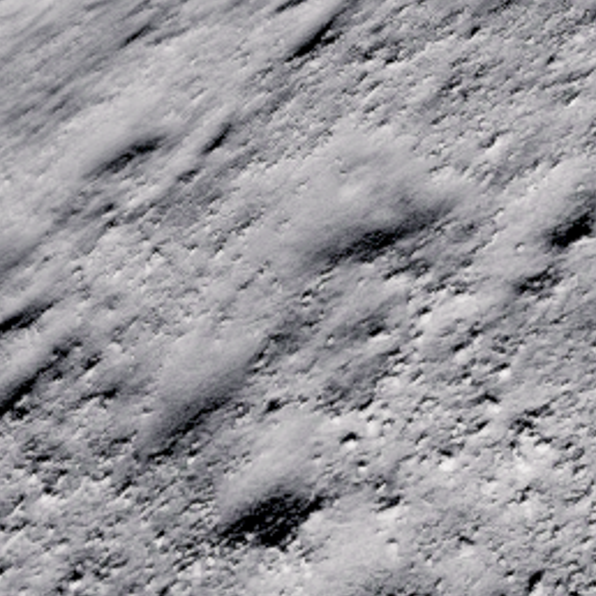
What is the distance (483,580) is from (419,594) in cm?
33

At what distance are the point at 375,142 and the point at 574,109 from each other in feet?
5.40

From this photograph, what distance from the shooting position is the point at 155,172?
764 cm

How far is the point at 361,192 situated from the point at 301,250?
0.61 meters

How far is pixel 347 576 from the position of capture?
3642 millimetres

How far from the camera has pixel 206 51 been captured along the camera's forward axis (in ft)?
28.3

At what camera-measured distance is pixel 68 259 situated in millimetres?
7690

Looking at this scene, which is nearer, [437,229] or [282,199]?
[437,229]

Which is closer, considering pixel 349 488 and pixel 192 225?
pixel 349 488

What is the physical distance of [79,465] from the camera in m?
5.55

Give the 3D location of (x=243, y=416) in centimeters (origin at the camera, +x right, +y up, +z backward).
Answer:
(-30, -75, -481)

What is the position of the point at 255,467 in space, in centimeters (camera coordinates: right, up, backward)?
(-22, -100, -448)

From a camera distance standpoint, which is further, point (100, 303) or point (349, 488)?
point (100, 303)

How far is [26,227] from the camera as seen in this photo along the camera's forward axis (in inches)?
345

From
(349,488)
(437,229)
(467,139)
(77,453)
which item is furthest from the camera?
(77,453)

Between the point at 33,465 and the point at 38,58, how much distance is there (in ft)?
28.6

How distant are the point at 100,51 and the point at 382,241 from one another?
296 inches

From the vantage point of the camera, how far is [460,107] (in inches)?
207

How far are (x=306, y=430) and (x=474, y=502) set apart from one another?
1.26 metres

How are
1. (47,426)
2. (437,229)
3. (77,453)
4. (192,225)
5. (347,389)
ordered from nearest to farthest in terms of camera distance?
(347,389)
(437,229)
(77,453)
(47,426)
(192,225)

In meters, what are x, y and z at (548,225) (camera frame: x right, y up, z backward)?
(1.46, 0.42, -4.09)

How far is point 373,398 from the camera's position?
421 cm

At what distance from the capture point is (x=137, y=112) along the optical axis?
8806mm
